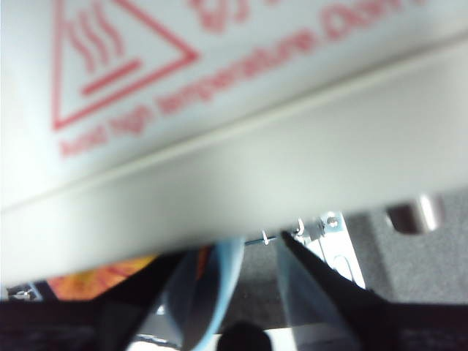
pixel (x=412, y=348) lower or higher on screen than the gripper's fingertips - Lower
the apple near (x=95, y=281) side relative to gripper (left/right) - Left
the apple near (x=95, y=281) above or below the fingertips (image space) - Below
